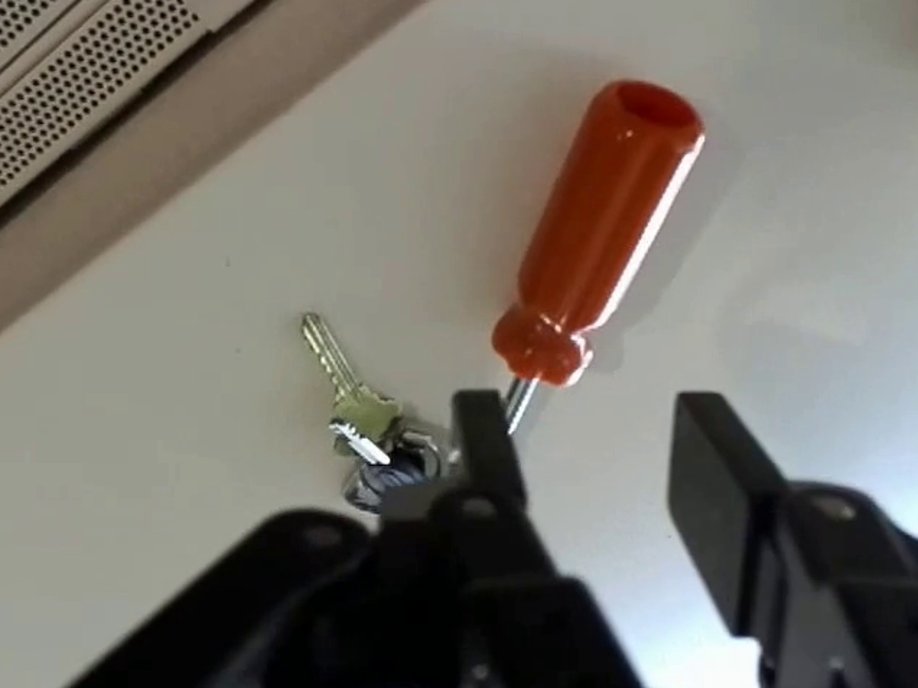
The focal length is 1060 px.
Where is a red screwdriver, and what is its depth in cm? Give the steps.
Position in the image: (588, 230)
Opposite edges: (532, 231), (630, 280)
Apparent span = sqrt((630 - 532)**2 + (280 - 231)**2) = 110 px
Actual span ~ 3.0 cm
Distance = focal length * actual span / apparent span = 1060 * 3.0 / 110 = 28.9 cm
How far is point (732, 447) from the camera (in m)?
0.148
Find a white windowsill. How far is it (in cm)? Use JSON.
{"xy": [90, 511], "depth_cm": 37.4}
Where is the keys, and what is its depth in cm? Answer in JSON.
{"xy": [358, 411], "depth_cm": 34.4}
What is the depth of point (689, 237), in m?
0.313
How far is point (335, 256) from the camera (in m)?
0.310
